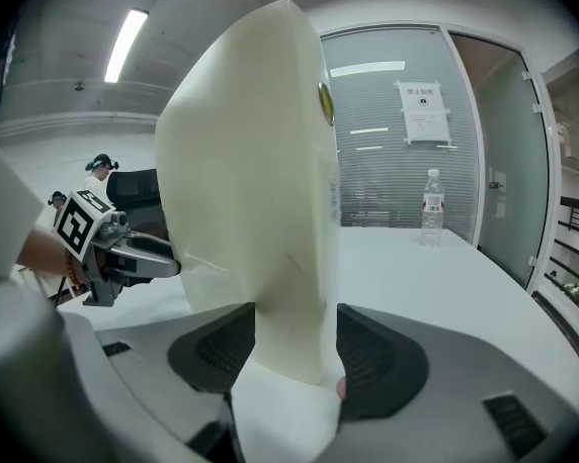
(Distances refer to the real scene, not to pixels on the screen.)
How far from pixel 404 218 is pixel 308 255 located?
1151 millimetres

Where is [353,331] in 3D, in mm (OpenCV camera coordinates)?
(30, 48, 62)

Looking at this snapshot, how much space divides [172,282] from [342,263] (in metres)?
0.430

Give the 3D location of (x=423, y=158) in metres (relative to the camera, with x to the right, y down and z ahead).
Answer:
(0.868, -0.489, 0.745)

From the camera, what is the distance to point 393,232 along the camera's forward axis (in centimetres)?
53.1

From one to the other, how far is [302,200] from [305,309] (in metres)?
0.064

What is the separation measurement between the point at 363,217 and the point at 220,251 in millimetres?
1118

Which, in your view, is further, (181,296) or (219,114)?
(181,296)

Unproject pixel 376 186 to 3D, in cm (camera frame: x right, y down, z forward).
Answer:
(59.7, -31.7, 95.5)

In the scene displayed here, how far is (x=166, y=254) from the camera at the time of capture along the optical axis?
221 mm

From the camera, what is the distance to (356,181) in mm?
1010

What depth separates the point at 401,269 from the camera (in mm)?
279

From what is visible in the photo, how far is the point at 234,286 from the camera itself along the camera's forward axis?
0.110 m

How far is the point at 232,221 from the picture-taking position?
0.320 feet

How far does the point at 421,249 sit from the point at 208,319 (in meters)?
0.504

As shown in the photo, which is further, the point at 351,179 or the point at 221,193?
the point at 351,179

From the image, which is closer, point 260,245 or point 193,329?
point 193,329

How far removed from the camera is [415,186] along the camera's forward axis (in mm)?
821

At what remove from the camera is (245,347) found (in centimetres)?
7.7

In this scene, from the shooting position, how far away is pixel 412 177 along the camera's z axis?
81.7 centimetres

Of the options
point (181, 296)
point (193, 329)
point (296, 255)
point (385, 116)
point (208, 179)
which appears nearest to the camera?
point (193, 329)

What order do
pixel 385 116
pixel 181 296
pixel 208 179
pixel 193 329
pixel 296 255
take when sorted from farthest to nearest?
pixel 385 116 → pixel 181 296 → pixel 208 179 → pixel 296 255 → pixel 193 329

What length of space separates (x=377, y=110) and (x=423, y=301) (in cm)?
119.6
